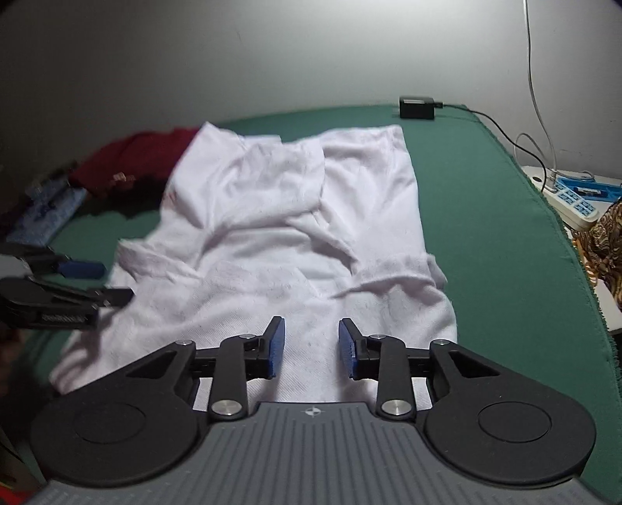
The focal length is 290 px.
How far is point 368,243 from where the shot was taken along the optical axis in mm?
235

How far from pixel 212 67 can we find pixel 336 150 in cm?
51.0

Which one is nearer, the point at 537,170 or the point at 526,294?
the point at 526,294

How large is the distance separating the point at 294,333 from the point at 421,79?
24.75 inches

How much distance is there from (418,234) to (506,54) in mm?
596

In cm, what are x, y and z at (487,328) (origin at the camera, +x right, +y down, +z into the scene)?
(12.3, 5.8, 16.5)

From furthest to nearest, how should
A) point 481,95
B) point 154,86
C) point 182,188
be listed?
1. point 154,86
2. point 481,95
3. point 182,188

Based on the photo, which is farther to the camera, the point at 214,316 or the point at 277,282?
the point at 277,282

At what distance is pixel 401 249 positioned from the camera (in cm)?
22.4

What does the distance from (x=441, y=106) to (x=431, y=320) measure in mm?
495

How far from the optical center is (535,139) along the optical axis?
534 millimetres

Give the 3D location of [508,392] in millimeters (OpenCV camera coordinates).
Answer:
(47, 36, 50)

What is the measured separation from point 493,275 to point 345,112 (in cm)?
50.9

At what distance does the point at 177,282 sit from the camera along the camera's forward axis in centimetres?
23.0

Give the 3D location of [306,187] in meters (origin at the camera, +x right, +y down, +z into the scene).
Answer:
(-0.007, -0.062, 0.301)

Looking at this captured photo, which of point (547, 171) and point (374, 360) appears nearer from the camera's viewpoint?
point (374, 360)

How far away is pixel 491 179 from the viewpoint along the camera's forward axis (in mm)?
300

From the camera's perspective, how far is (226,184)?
1.084ft

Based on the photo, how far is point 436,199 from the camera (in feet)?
0.93

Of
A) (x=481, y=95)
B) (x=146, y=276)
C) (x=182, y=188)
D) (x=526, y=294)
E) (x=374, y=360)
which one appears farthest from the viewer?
(x=481, y=95)

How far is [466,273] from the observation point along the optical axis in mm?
205

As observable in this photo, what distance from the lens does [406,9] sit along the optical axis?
43.4cm

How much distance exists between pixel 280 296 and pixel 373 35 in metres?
0.60
